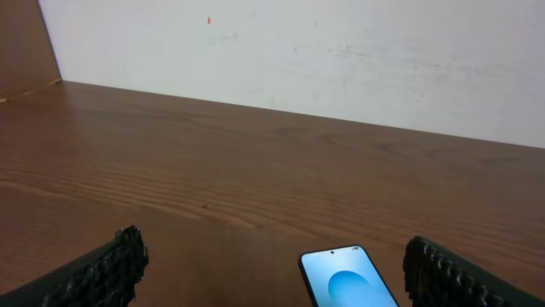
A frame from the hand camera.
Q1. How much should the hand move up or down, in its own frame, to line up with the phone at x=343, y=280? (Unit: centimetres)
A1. down 15.2 cm

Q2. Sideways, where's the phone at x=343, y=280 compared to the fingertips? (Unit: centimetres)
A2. right 6.6 cm

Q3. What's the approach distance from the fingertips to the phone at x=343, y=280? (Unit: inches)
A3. 4.4 in

